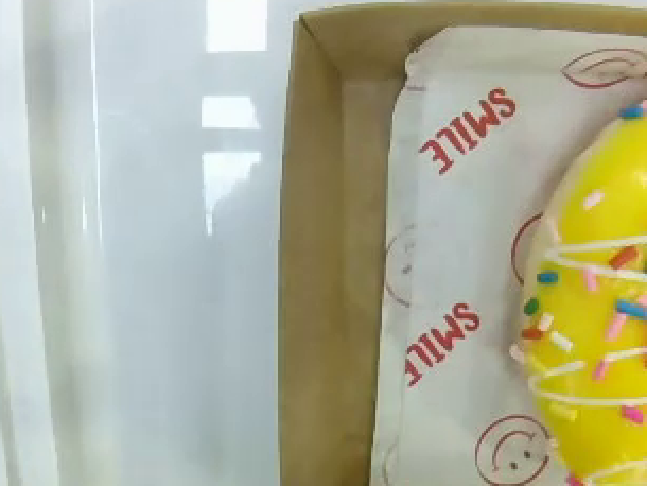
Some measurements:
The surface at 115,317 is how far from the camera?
0.153m
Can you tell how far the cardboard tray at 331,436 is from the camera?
0.154m
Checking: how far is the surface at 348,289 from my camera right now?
0.152m
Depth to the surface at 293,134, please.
0.124m
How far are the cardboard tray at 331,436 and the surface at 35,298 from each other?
0.065m
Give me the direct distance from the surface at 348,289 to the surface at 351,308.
0.004m
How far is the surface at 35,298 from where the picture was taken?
0.134m
